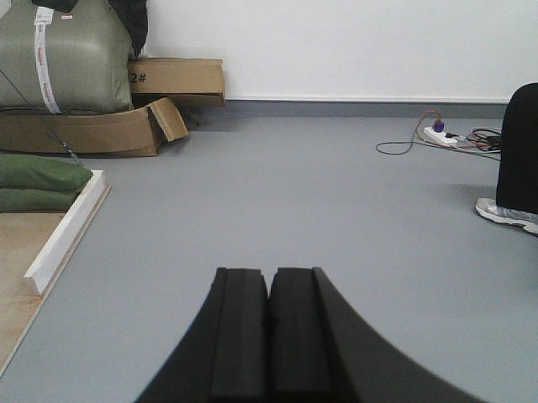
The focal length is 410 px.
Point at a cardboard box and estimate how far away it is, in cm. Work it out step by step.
Position in the image: (193, 81)
Edge pixels: (176, 59), (176, 102)
Apparent size = 102 − 59 = 43 px
Actual size ≈ 24.5 cm
Depth = focal length × actual size / apparent size = 410 × 24.5 / 43 = 233.6 cm
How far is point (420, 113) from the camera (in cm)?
262.0
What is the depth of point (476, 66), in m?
2.458
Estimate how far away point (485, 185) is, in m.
1.953
